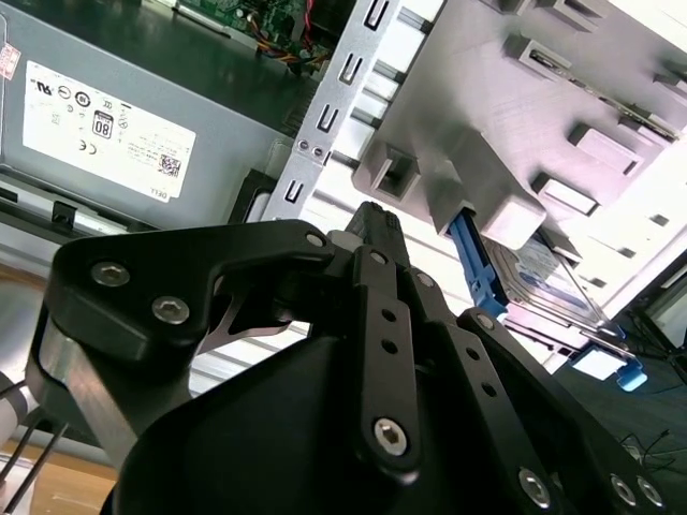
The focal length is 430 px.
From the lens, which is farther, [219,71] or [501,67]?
[501,67]

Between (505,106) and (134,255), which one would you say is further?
(505,106)

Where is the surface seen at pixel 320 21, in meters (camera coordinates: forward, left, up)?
(0.175, 0.009, 0.097)

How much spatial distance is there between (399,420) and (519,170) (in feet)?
1.108

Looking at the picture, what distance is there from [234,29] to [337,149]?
4.71 inches

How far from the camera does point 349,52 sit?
0.543 ft

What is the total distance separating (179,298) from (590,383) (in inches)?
74.07

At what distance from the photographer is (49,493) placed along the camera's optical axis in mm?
860

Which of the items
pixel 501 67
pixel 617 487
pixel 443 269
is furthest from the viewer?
pixel 443 269

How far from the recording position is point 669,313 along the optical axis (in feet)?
4.215

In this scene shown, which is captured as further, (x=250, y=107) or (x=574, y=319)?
(x=574, y=319)

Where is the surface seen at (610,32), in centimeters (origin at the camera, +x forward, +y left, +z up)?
(30.2, -19.3, 16.0)

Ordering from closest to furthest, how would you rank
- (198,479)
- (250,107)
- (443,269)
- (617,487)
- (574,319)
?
(198,479) < (617,487) < (250,107) < (574,319) < (443,269)

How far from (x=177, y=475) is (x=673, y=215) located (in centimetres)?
46.7

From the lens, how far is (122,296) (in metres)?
0.073

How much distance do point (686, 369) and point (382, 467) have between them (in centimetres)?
137.7

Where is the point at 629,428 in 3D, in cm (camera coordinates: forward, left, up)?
(174.1, -119.0, -72.1)

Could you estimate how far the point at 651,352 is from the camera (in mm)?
1386

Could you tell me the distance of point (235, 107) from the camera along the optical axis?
19.7 cm

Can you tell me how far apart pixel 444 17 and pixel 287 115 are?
0.164 metres

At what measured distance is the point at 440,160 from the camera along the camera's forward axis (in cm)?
35.9

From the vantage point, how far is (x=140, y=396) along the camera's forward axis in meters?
0.070

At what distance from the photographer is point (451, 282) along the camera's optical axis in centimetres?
43.3
